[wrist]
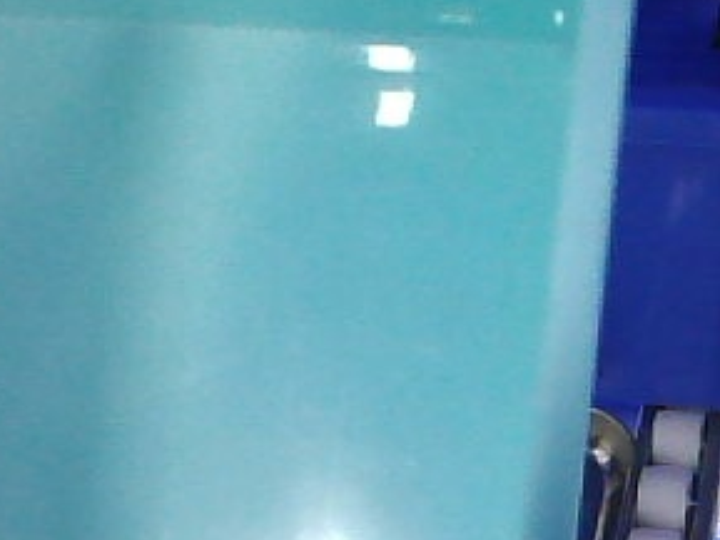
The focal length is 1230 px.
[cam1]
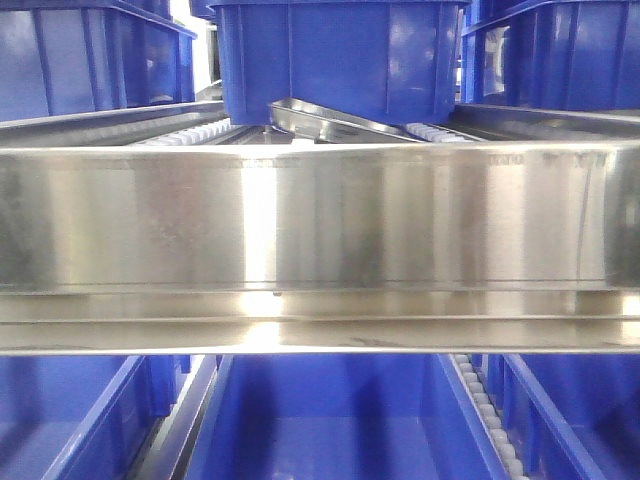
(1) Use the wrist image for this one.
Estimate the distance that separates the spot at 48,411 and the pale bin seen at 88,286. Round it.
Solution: 1 inch
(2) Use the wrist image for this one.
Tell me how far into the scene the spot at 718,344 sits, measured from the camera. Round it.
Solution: 21 inches
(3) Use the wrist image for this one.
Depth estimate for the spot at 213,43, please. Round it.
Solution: 10 inches
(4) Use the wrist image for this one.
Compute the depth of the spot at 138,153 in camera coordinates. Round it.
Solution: 9 inches
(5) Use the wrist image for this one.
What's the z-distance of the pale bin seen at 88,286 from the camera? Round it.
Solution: 9 inches
